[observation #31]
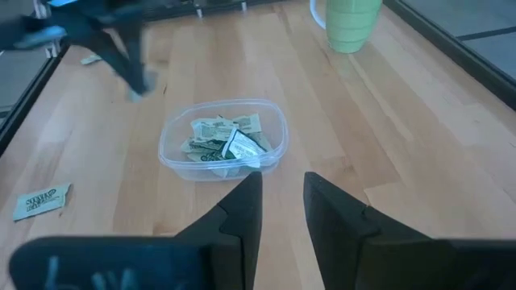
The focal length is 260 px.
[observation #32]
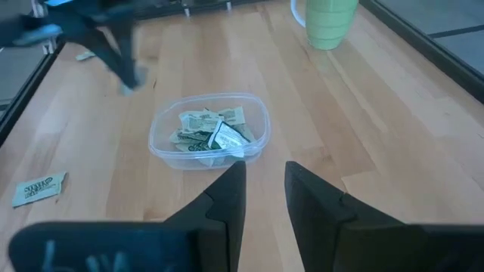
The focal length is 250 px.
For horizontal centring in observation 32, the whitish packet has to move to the right.
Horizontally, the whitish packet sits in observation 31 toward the left.
